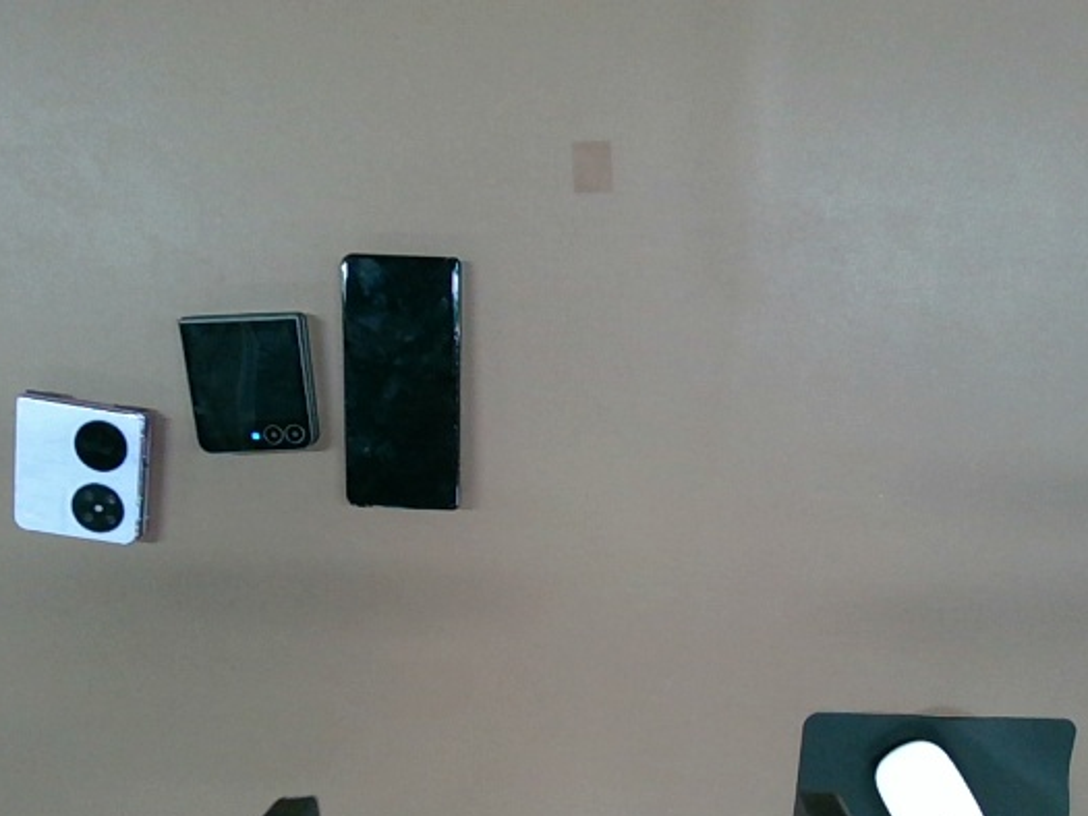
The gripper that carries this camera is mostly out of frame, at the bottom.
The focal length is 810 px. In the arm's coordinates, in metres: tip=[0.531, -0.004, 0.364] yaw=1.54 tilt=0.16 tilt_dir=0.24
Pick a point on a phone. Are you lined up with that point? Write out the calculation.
Phone: pixel (249, 363)
Spot straight below the gripper: (573, 468)
Offset right in the picture ≈ -0.197 m
Offset up in the picture ≈ 0.073 m
Picture right, in the arm's axes = (cos(yaw), sin(yaw)) = (cos(1.54), sin(1.54)) = (0.031, 1.000)
Picture up, in the arm's axes = (-sin(yaw), cos(yaw)) = (-1.000, 0.031)
Move = offset right × picture right + offset up × picture up = -0.197 × (0.031, 1.000) + 0.073 × (-1.000, 0.031) = (-0.079, -0.195) m
Goal = tip + move = (0.531, -0.004) + (-0.079, -0.195) = (0.452, -0.199) m
Distance to move = √((-0.079)² + (-0.195)²) = 0.210 m
Lined up (within 0.02 m)? 0.210 ≥ 0.02, so no
